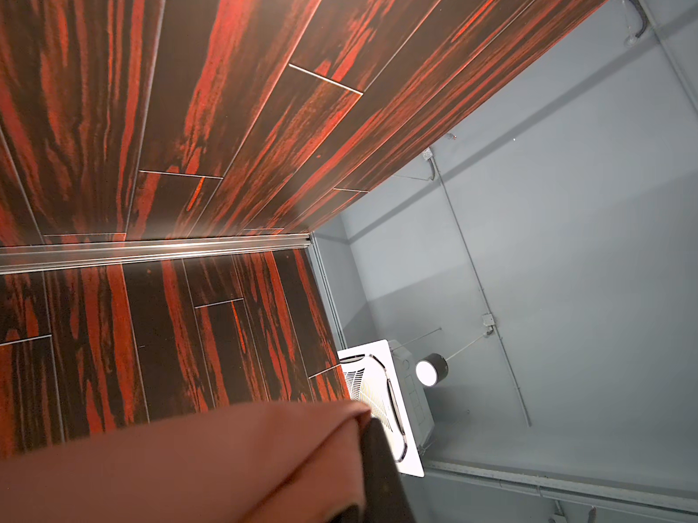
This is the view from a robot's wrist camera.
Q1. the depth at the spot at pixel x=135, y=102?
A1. Approximately 31.2 cm.

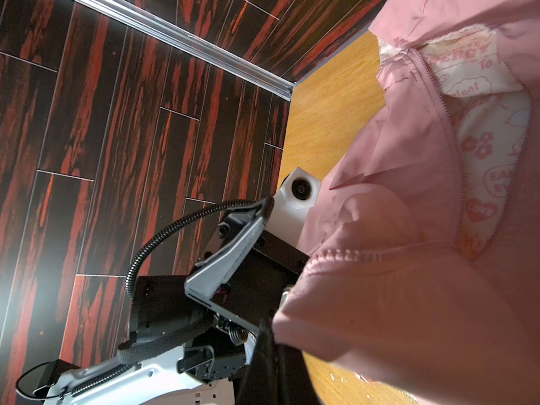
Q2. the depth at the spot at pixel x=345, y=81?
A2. Approximately 51.9 cm.

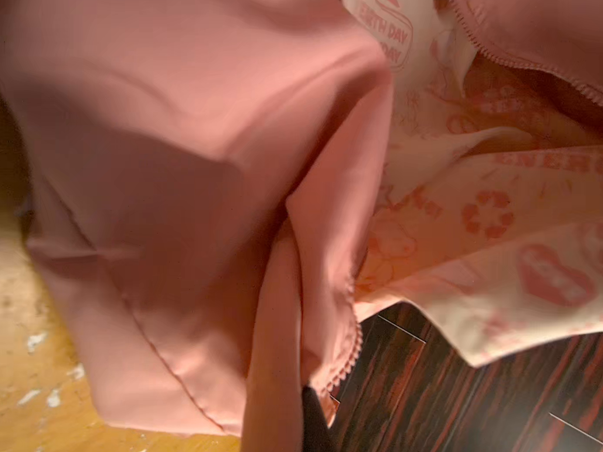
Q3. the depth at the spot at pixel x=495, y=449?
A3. Approximately 55.9 cm.

